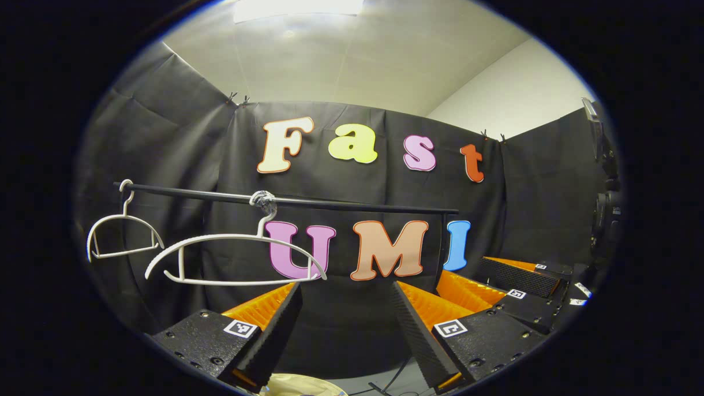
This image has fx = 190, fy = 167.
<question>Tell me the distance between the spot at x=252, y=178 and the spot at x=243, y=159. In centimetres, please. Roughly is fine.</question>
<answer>Close to 10 cm.</answer>
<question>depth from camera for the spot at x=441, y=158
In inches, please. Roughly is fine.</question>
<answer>Roughly 26 in.</answer>
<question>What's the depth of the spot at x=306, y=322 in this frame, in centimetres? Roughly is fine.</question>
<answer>It's roughly 49 cm from the lens.</answer>
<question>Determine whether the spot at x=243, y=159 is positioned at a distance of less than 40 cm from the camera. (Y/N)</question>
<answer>N</answer>
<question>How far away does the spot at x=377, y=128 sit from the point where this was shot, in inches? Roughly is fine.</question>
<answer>It's 25 in away.</answer>
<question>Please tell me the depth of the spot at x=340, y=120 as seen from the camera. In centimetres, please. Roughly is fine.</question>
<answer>Maybe 65 cm.</answer>
